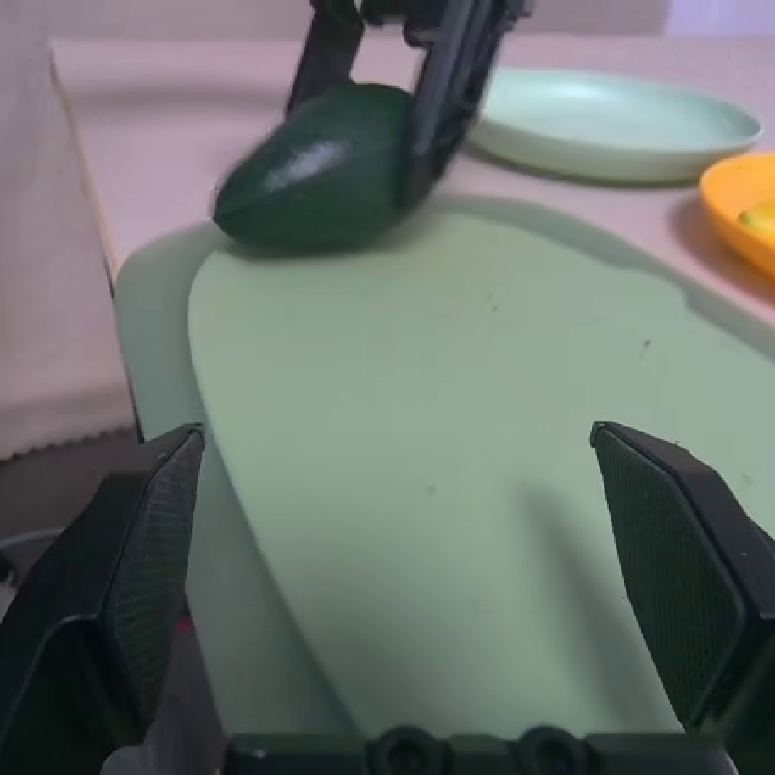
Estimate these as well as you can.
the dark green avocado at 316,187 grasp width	6.0 centimeters
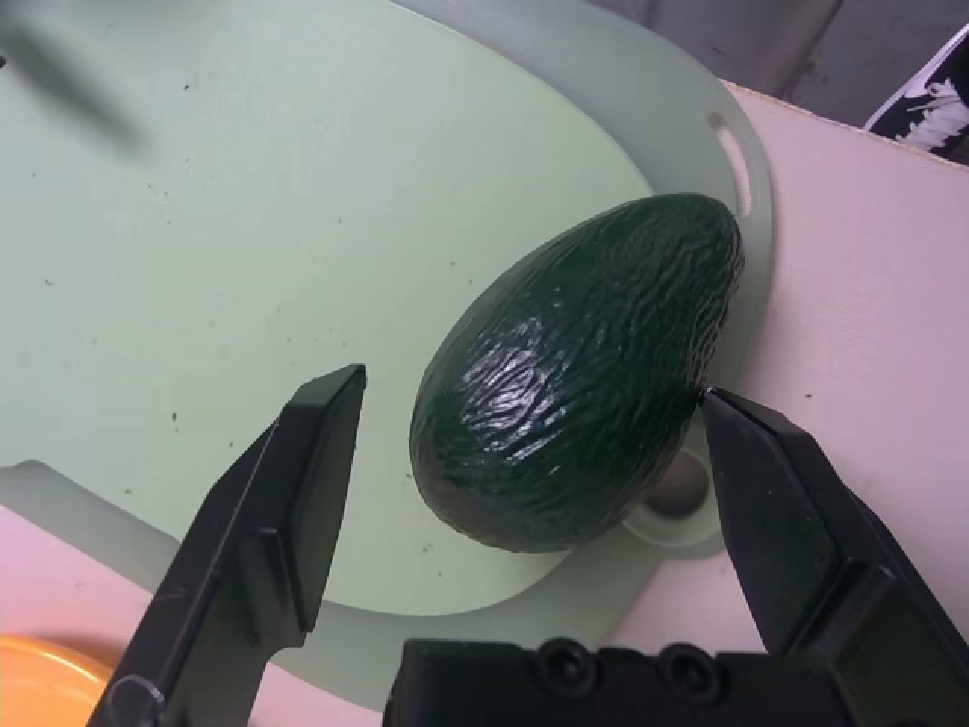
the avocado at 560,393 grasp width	5.1 centimeters
